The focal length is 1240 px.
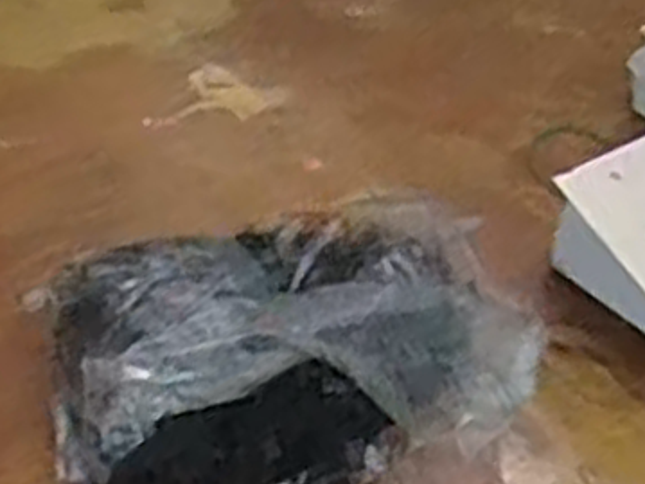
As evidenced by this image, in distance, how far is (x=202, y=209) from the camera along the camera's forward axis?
21.74 inches

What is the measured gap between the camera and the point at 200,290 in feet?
1.492

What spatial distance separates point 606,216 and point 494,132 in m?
0.152

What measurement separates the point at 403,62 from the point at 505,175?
99 millimetres

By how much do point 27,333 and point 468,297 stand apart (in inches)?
6.75

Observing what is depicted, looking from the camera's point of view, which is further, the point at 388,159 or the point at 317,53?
the point at 317,53

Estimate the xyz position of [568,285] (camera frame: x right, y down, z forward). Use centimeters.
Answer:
(10.4, 1.8, 53.1)

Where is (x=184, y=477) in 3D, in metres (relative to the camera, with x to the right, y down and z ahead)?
(-0.048, 0.081, 0.425)

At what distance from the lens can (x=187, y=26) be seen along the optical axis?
65.4 centimetres

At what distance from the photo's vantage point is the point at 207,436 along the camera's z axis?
430 mm

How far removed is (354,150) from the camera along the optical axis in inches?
23.09

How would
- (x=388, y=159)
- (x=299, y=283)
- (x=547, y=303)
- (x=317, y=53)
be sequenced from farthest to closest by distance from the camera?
(x=317, y=53), (x=388, y=159), (x=547, y=303), (x=299, y=283)

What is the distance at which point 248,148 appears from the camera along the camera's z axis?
0.586m

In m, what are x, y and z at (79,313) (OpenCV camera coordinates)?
(-0.089, 0.026, 0.454)

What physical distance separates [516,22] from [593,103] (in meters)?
0.081

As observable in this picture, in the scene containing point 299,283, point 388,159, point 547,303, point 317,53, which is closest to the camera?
point 299,283

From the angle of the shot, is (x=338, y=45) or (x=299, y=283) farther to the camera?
(x=338, y=45)

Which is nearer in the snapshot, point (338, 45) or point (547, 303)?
point (547, 303)

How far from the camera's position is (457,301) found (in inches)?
19.32

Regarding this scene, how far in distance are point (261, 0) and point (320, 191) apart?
162mm

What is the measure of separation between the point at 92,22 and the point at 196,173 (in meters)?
0.131

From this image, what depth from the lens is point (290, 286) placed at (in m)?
0.462

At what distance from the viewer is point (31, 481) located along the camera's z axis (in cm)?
42.9
